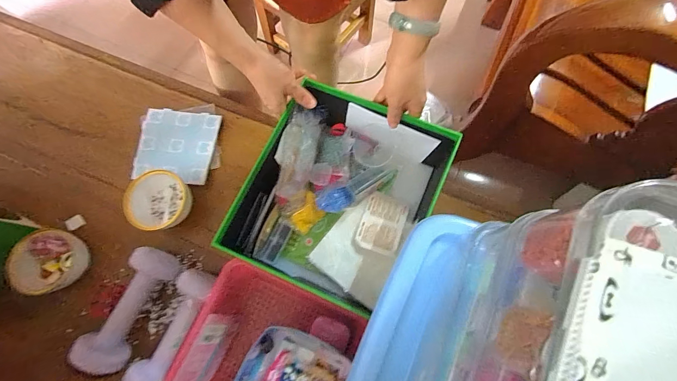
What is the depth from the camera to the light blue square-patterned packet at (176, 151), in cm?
56.5
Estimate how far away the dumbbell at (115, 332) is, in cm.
46.5
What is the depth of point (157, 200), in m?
0.493
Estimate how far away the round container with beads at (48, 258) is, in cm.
49.4
